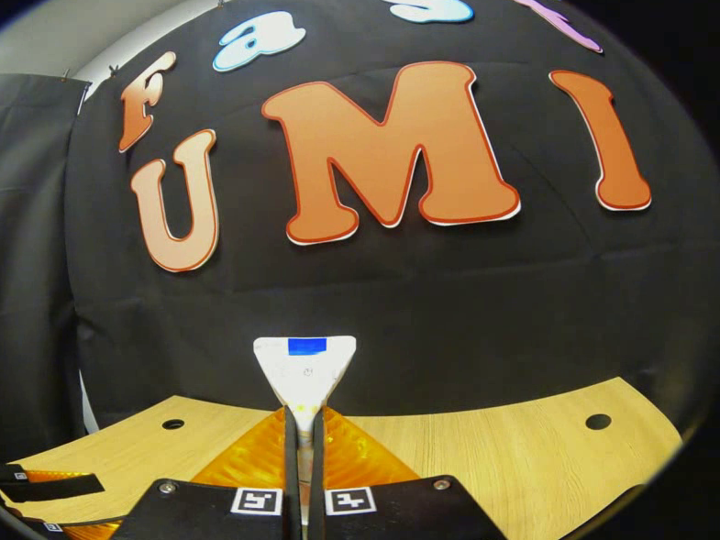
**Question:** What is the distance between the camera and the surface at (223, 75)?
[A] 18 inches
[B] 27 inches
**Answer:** A

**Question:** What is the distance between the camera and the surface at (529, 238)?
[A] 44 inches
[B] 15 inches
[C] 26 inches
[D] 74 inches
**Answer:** B

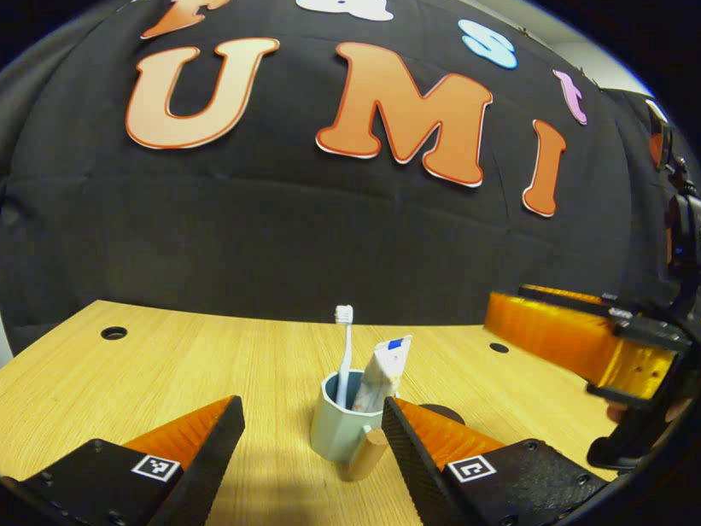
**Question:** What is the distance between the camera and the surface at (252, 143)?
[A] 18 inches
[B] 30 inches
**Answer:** A

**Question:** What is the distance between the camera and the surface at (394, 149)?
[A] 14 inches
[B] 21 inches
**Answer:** B

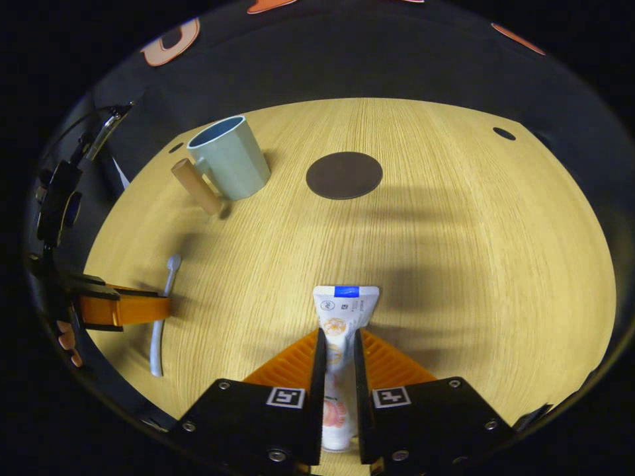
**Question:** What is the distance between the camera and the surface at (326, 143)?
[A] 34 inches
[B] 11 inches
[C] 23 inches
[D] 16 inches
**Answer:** B

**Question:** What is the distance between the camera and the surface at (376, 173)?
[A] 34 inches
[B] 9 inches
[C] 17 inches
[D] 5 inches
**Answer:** B

